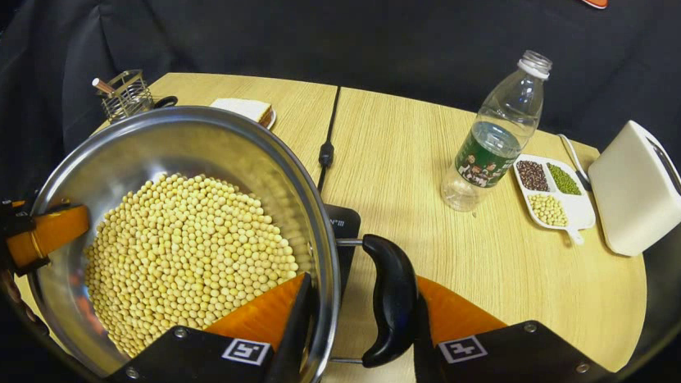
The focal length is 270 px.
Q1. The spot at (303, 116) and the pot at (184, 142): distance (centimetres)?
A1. 23.5 centimetres

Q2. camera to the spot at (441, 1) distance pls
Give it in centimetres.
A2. 31.6 centimetres

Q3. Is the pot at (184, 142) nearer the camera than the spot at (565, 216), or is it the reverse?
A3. the pot at (184, 142)

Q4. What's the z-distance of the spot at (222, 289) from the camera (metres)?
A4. 0.173 metres

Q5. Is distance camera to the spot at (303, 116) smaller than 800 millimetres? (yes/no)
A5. yes

